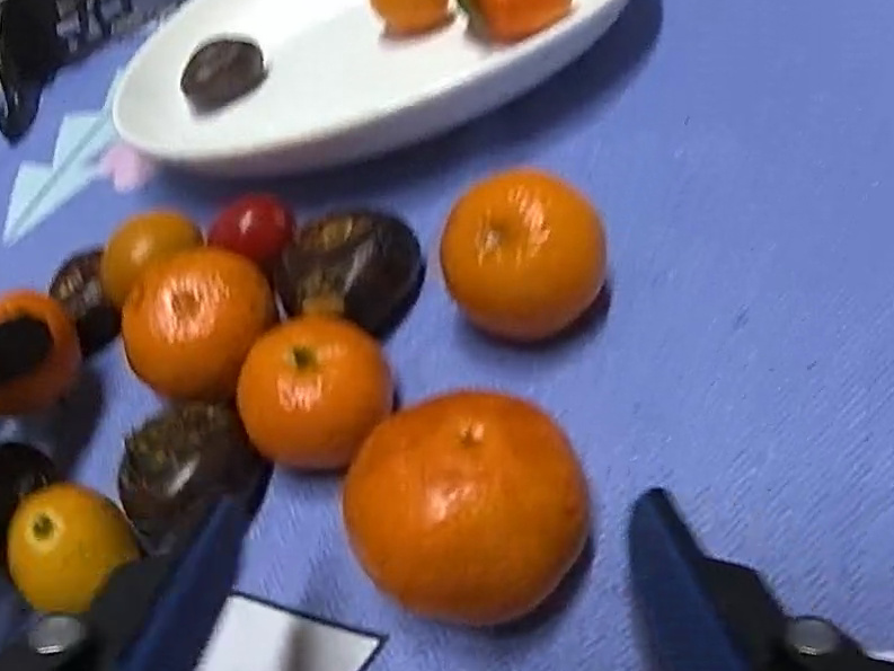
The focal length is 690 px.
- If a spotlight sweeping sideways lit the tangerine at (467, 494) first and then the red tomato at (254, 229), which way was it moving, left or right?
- left
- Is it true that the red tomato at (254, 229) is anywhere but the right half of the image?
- yes
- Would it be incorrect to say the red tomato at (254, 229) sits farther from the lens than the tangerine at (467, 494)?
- no
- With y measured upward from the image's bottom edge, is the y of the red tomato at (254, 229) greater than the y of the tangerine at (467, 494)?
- yes
